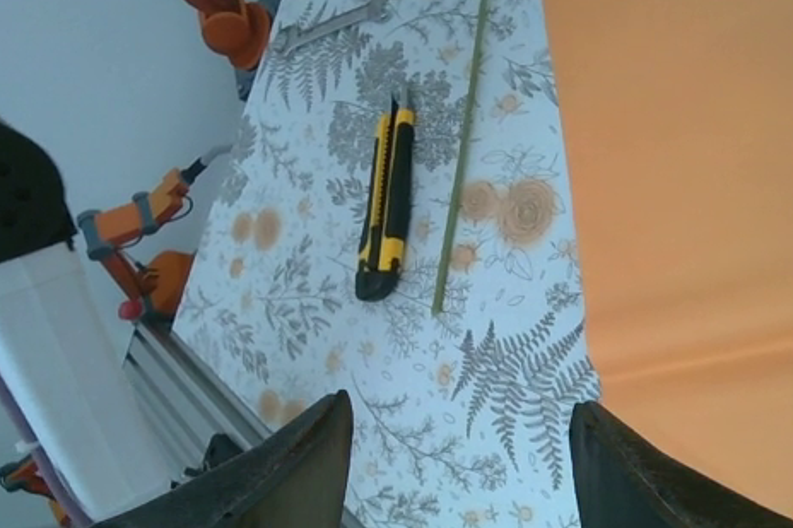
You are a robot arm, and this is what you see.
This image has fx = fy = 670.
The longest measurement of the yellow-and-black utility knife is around 158 mm.
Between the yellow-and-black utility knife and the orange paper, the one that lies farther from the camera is the yellow-and-black utility knife.
